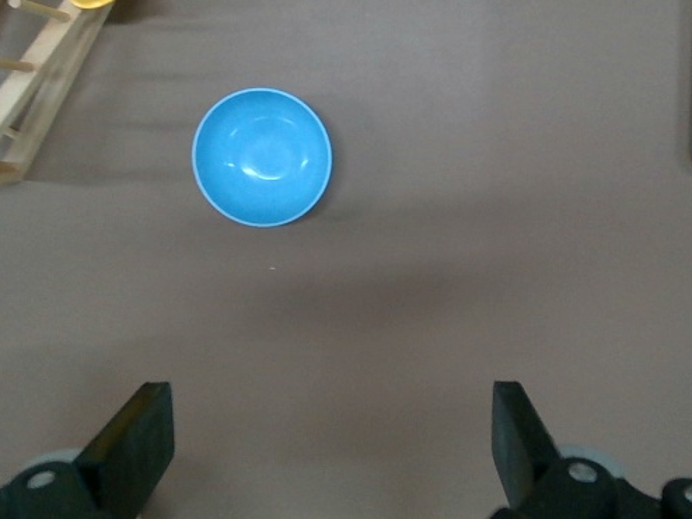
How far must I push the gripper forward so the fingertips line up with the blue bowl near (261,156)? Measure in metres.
0.404
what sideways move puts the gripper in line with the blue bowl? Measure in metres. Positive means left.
0.102
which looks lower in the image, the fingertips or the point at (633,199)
the fingertips
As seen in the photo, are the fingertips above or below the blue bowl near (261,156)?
below
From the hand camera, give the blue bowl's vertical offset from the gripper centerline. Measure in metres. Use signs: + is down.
-0.060
